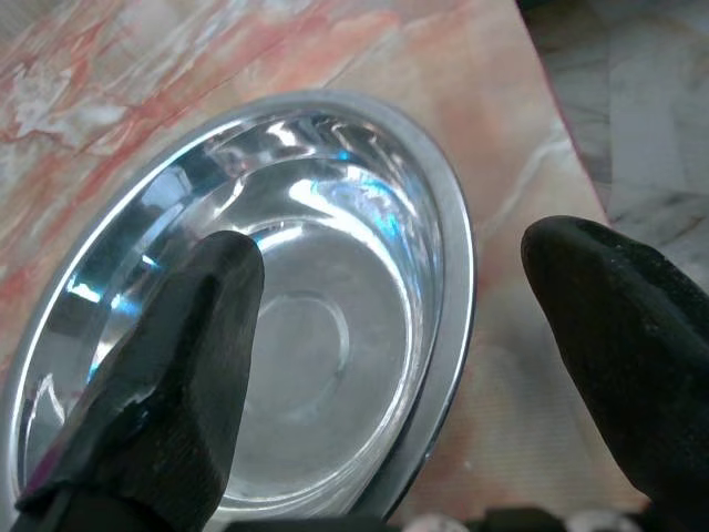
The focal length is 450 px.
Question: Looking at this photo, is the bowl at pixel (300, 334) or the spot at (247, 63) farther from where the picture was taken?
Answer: Ranking the bowl at pixel (300, 334) and the spot at (247, 63) by depth, the farther comes out as the spot at (247, 63).

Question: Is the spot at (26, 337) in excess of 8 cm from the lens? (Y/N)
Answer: Y

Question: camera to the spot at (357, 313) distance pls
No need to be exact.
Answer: The distance from the camera to the spot at (357, 313) is 14 cm.

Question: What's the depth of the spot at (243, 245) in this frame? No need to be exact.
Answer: The distance between the lens and the spot at (243, 245) is 9 cm.

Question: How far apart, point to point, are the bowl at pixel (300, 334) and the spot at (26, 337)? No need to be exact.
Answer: As the crow flies, the bowl at pixel (300, 334) to the spot at (26, 337) is 9 cm.

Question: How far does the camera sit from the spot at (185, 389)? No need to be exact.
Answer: The spot at (185, 389) has a depth from the camera of 6 cm.

